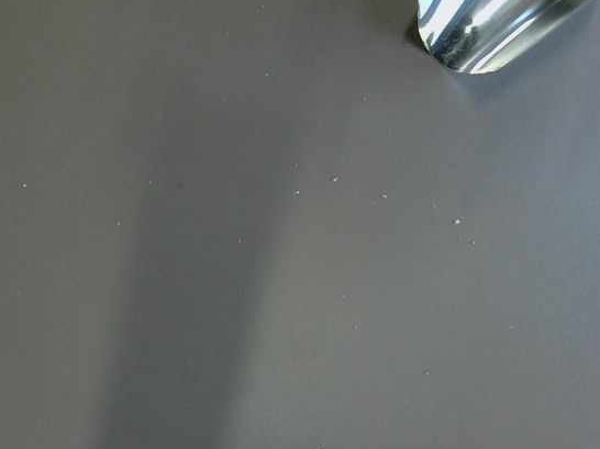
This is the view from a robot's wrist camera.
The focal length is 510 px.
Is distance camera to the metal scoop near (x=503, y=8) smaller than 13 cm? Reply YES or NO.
NO
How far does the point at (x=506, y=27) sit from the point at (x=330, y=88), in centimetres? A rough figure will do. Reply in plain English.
The real-world distance between the point at (x=330, y=88) and the point at (x=506, y=27) is approximately 11 cm.
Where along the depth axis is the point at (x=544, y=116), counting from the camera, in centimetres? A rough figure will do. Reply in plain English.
The camera depth at the point at (x=544, y=116) is 33 cm.
